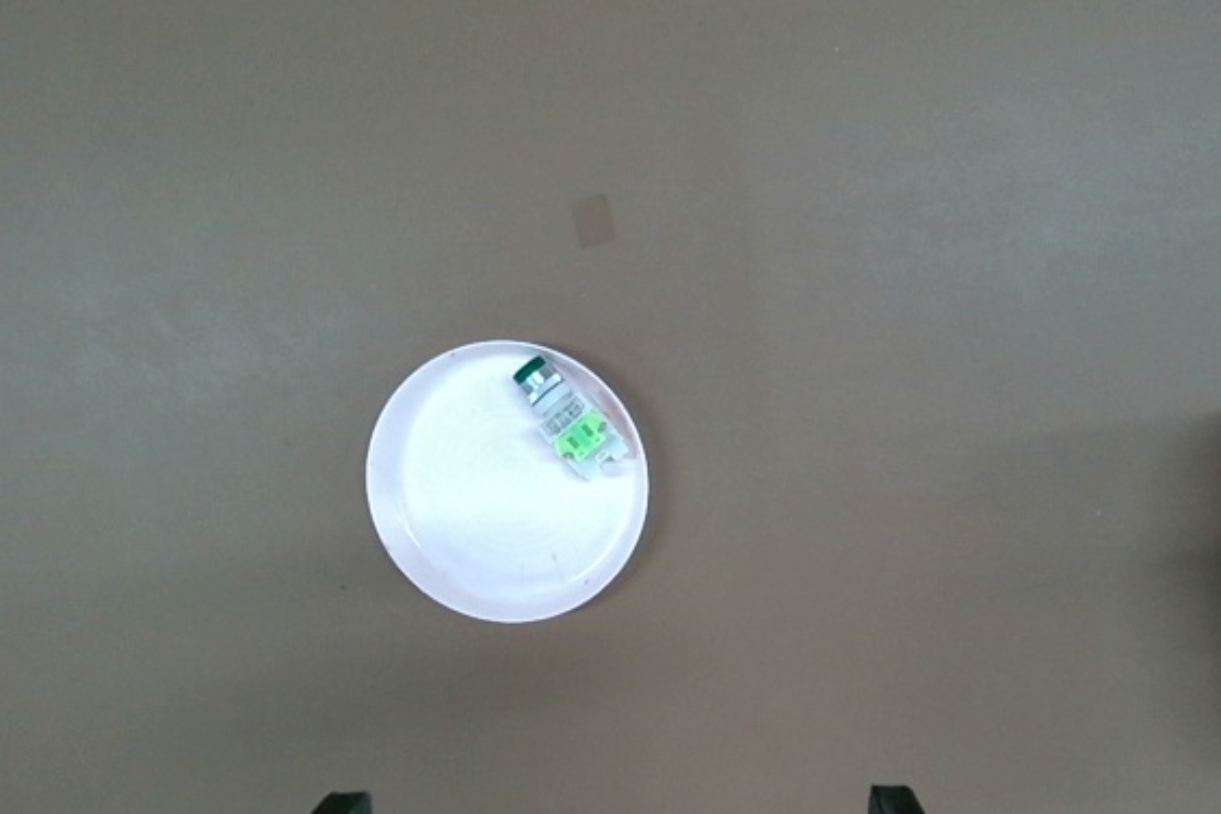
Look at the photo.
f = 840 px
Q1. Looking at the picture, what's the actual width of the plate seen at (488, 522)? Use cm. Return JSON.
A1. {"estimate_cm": 18.6}

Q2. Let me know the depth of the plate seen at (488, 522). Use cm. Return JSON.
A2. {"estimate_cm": 56.4}

